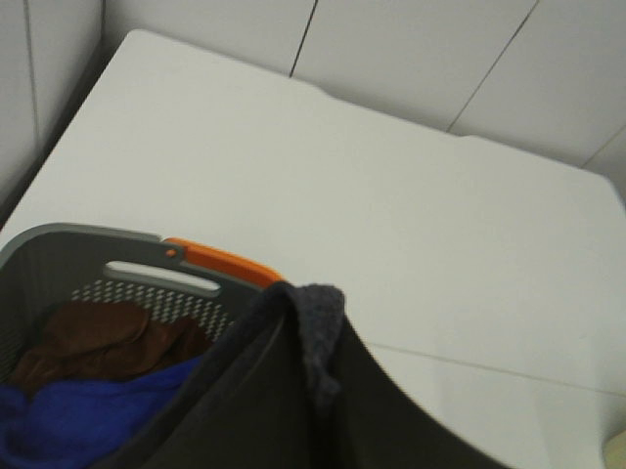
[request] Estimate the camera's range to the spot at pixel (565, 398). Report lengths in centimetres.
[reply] 75.1 cm
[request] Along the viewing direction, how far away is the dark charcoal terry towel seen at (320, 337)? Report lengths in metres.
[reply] 0.098 m
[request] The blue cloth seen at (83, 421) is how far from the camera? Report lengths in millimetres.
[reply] 442 mm
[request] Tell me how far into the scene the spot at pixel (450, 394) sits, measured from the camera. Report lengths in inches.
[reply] 27.0 in
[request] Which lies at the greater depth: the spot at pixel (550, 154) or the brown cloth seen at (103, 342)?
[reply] the spot at pixel (550, 154)
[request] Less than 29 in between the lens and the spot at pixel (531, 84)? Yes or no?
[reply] no
